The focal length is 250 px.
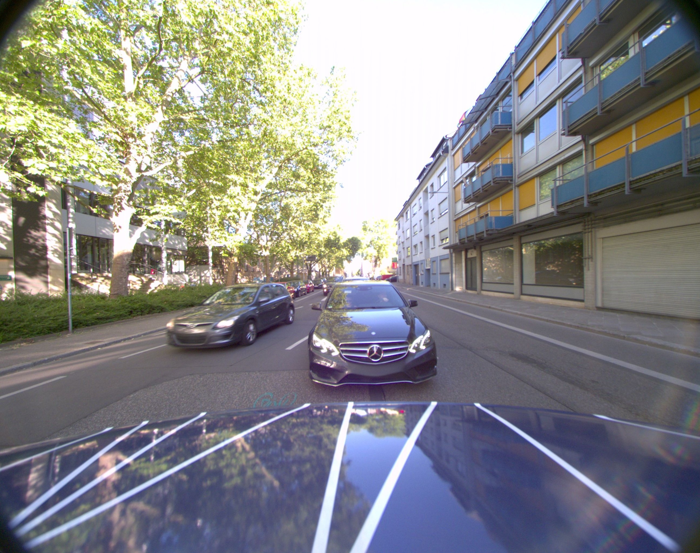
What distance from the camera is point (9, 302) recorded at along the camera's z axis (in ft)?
24.0

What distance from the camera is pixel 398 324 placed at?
12.2 feet

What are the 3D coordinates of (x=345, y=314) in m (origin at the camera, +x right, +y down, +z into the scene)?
(-0.12, 0.78, 5.47)

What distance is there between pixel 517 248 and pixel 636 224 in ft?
17.8

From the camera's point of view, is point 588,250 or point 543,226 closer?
point 588,250

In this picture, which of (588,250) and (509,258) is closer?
(588,250)

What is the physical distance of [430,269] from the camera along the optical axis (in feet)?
91.1

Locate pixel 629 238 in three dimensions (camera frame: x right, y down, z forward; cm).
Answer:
(878, -129, 776)

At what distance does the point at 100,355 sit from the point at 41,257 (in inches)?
504

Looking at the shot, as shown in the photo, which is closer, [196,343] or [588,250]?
[196,343]

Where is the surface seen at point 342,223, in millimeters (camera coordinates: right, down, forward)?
(-1373, -8439, 37011)

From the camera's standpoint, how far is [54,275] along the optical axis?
45.0 feet

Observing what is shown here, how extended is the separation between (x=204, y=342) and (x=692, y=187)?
11826 millimetres

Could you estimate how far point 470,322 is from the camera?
28.8 ft

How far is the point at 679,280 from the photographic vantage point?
6620 millimetres

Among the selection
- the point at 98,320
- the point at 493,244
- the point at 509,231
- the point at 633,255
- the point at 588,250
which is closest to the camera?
the point at 633,255

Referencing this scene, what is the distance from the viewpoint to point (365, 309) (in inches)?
249

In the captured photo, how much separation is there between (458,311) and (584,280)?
4576mm

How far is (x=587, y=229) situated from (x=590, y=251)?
801 millimetres

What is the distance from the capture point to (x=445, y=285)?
2383 cm

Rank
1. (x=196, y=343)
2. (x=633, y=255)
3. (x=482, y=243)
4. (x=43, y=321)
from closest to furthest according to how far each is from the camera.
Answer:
(x=196, y=343) < (x=43, y=321) < (x=633, y=255) < (x=482, y=243)

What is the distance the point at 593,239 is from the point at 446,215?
1434 centimetres

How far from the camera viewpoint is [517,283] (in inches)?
513
